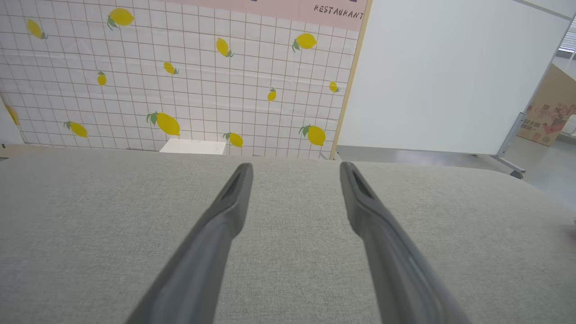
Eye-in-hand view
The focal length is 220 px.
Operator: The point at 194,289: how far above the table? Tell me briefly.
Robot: The point at 194,289 is 5.4 inches above the table.
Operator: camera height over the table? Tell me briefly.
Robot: The lens's height over the table is 7.8 inches.
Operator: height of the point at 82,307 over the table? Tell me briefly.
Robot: Measured up from the table, the point at 82,307 is at 0.0 inches.
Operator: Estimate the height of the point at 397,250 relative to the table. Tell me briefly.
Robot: Measured up from the table, the point at 397,250 is at 5.8 inches.
